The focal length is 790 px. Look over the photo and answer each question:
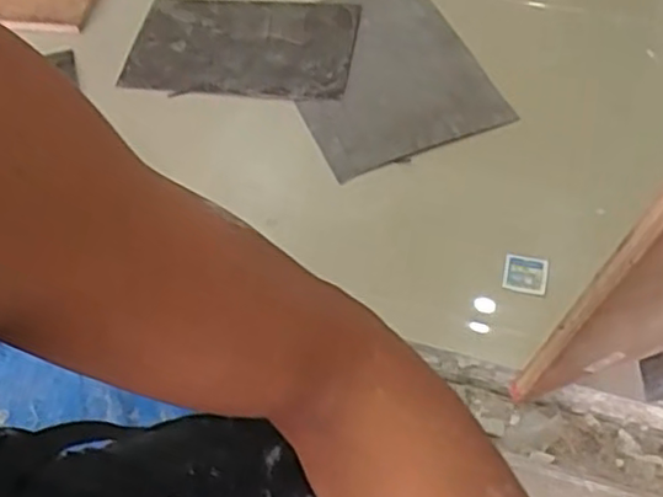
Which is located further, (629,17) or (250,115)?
(629,17)

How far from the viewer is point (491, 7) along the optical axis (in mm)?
1301

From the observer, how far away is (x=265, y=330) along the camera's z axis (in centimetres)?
31.3

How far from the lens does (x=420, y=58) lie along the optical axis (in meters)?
1.170

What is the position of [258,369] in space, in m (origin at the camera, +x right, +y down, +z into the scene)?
(-0.029, 0.048, 0.311)

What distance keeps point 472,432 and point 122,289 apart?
0.571 feet

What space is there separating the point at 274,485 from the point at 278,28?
89.1 cm

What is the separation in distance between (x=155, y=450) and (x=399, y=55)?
0.830m

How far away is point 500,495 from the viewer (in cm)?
33.4

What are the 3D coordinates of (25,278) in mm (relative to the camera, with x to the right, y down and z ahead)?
(-88, 9, 226)

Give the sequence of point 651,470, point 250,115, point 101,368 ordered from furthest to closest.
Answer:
point 250,115
point 651,470
point 101,368

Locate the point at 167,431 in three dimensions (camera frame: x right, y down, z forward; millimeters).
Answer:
(-102, 114, 492)

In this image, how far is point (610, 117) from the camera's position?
1343 millimetres

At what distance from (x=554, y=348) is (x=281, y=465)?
0.355m

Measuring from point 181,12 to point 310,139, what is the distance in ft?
1.096

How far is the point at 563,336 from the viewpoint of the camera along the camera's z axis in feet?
2.214

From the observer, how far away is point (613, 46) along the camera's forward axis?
1.260m

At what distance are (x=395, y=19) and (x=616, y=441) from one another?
69.2 centimetres

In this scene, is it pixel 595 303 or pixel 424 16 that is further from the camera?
pixel 424 16

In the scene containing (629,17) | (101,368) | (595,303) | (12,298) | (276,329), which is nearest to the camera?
(12,298)

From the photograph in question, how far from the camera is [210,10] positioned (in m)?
1.223

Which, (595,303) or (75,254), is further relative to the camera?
(595,303)

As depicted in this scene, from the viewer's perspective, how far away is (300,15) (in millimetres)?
1204
